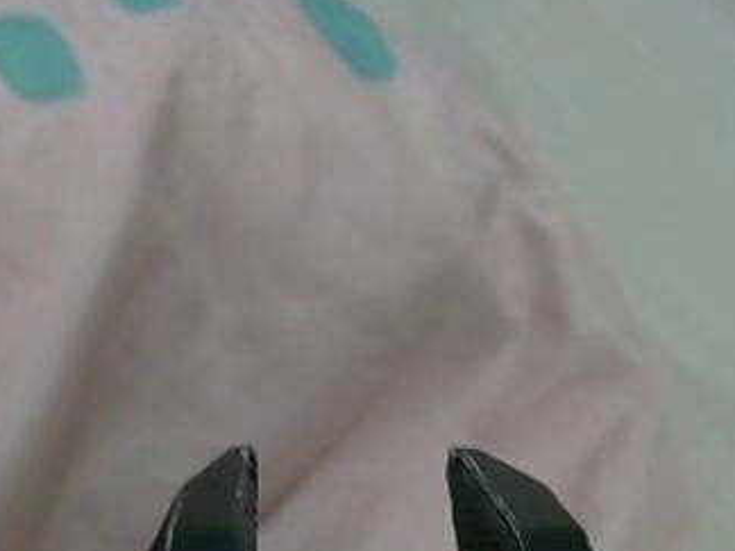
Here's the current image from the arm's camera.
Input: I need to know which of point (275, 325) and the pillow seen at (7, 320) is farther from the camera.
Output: Point (275, 325) is the farther one.
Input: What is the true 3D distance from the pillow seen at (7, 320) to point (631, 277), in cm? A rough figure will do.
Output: 24 centimetres
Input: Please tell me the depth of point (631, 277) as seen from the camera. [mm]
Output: 346 millimetres.
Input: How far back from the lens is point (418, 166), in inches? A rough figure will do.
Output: It's about 10 inches away.
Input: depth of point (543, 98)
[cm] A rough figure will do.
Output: That's 44 centimetres.
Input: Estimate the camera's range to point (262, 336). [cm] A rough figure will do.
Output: Roughly 22 centimetres.
